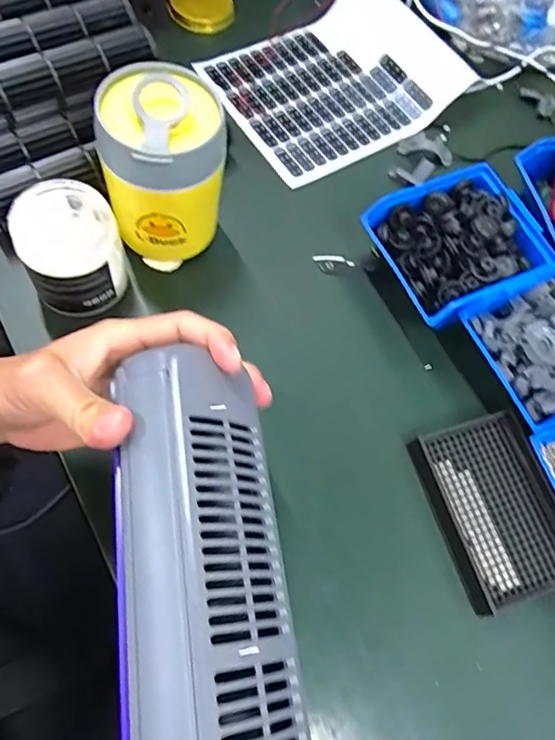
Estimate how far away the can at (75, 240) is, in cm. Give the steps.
Endpoints: (67, 178), (67, 315)
Actual size ≈ 10.7 cm
Size in pixels = 315 - 178 = 137 px
Focal length ≈ 540 px
Depth = focal length · actual size / size in pixels = 540 · 10.7 / 137 = 42.2 cm
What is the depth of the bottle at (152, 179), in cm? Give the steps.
Endpoints: (160, 61), (160, 271)
Actual size ≈ 16.9 cm
Size in pixels = 271 - 61 = 210 px
Depth = focal length · actual size / size in pixels = 540 · 16.9 / 210 = 43.5 cm
